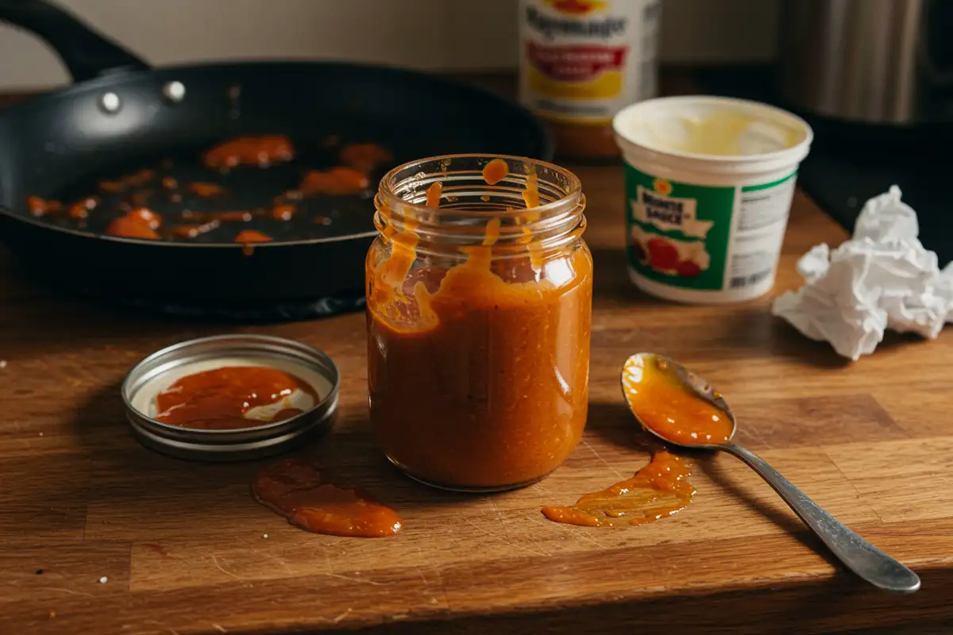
The actual length of the metal jar lid near (220,357) is close to 81 millimeters.
In the real world, the longest dimension of the jar rim near (448,158) is about 70 millimeters.
Of the plastic tub near (708,194) and the jar rim near (448,158), the one farther from the camera is the plastic tub.
